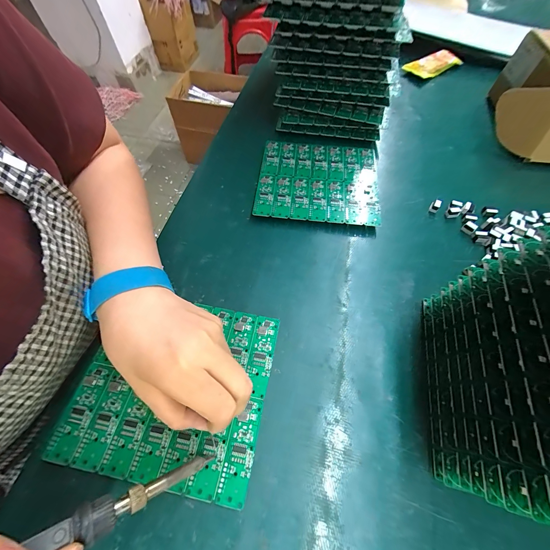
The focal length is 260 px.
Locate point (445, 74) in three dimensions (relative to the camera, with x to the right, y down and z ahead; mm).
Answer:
(327, -383, 490)

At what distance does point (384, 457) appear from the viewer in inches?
7.86

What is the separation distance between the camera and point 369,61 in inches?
12.06

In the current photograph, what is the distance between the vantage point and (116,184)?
240mm

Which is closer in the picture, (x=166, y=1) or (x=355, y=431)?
(x=355, y=431)

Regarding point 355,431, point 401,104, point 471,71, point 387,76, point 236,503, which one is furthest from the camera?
point 471,71

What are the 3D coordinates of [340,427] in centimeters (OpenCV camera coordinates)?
(5.4, 12.5, 21.0)

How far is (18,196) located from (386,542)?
32.9cm

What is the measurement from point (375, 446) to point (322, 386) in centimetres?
5.8

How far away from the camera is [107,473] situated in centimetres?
18.3

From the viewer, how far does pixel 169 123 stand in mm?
1639

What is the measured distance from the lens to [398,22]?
0.28 meters

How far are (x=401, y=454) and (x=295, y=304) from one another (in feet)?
0.49

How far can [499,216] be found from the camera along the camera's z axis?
31.0 cm

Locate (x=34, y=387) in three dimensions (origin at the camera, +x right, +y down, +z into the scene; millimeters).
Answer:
(-149, 70, 159)

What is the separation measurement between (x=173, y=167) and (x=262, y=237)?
1230 millimetres

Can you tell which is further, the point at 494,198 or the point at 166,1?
the point at 166,1

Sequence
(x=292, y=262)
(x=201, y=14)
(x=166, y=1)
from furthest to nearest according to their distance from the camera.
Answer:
1. (x=201, y=14)
2. (x=166, y=1)
3. (x=292, y=262)

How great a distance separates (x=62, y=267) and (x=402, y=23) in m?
0.41

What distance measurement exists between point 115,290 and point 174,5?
188.7 centimetres

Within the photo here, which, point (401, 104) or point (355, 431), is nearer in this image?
point (355, 431)

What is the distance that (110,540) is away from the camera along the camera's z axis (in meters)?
0.17

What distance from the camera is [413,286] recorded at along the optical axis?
0.895 ft
